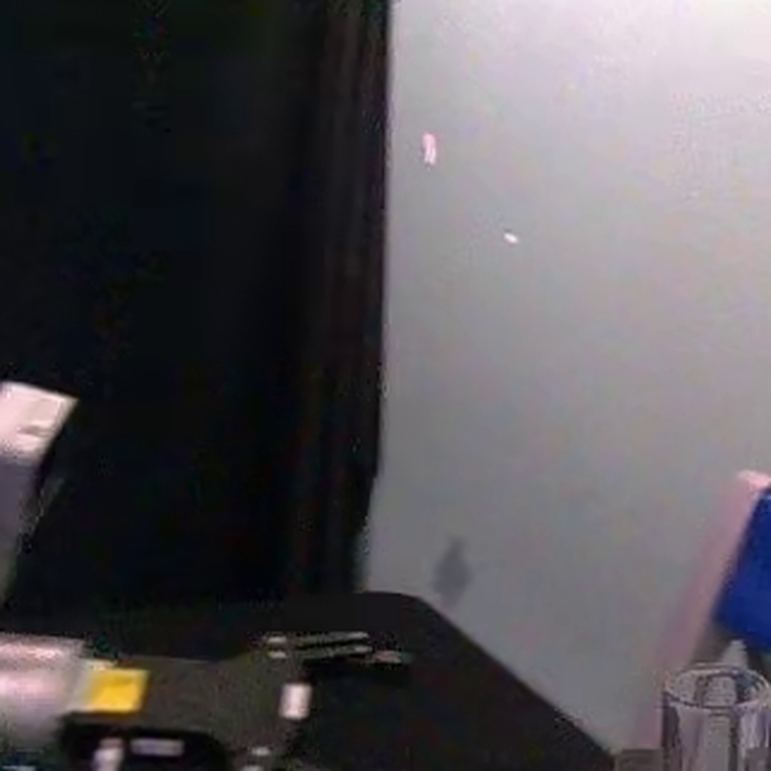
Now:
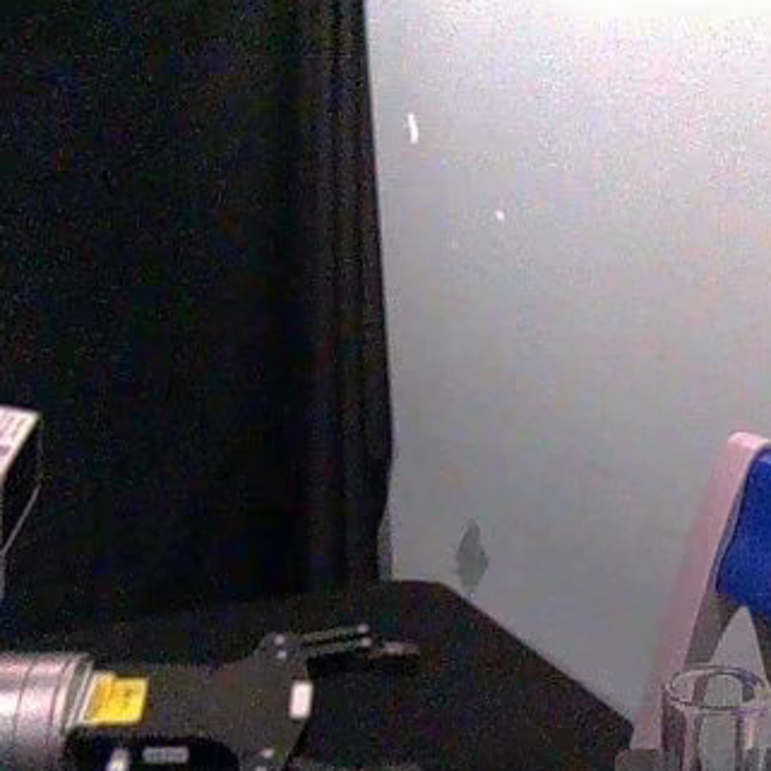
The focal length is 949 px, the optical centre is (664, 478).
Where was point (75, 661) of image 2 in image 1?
[74, 647]
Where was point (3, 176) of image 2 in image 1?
[15, 161]
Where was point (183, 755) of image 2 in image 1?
[175, 748]
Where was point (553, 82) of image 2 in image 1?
[575, 115]
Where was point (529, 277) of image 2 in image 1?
[536, 301]
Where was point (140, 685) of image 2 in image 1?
[137, 676]
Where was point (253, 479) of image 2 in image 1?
[238, 479]
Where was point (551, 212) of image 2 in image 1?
[563, 240]
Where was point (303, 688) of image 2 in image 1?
[298, 689]
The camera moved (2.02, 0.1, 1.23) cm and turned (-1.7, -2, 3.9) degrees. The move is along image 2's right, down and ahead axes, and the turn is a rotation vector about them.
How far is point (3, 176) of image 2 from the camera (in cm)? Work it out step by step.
Same point in image 1: (15, 161)
Lens distortion: too large to triangulate
Depth by eye: about 83.7 cm
